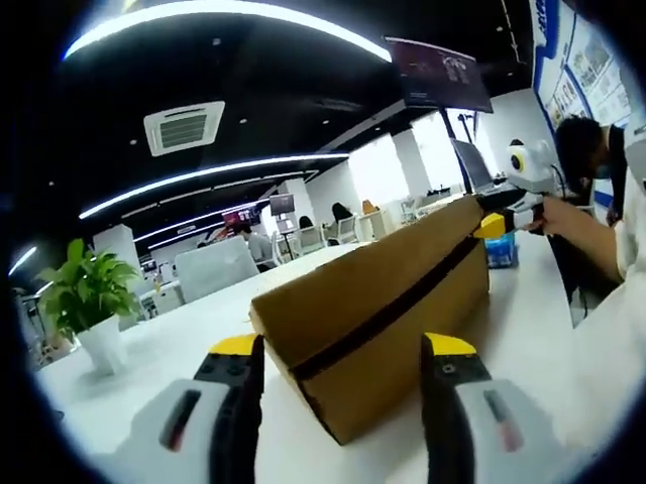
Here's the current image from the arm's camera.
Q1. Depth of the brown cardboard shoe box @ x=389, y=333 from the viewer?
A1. ~13.9 cm.

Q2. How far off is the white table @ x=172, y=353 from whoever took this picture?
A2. ~33.6 cm.

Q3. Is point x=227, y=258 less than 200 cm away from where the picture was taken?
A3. Yes.

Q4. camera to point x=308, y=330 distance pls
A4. ~10.6 cm.

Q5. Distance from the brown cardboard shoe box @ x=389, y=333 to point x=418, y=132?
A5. ~499.0 cm.

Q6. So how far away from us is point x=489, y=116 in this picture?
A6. ~279.5 cm.

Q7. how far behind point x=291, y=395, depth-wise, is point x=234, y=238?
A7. ~92.5 cm.

